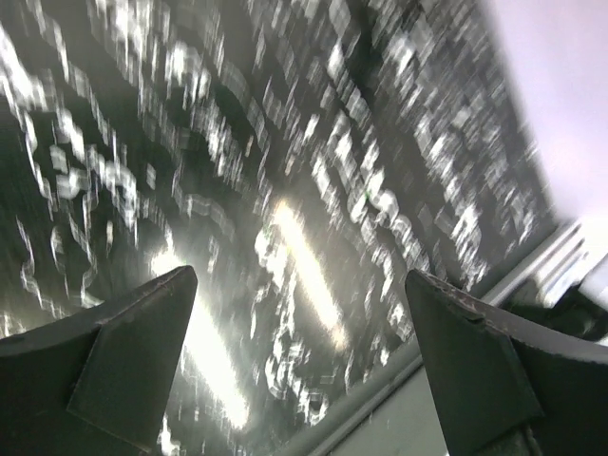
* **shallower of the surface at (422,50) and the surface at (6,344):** the surface at (6,344)
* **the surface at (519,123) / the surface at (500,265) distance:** 262 millimeters
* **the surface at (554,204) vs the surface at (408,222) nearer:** the surface at (408,222)
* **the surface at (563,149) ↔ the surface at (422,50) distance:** 375 millimeters
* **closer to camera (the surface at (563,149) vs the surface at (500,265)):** the surface at (500,265)
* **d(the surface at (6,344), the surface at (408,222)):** 456 millimeters
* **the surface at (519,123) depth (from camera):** 647 millimeters
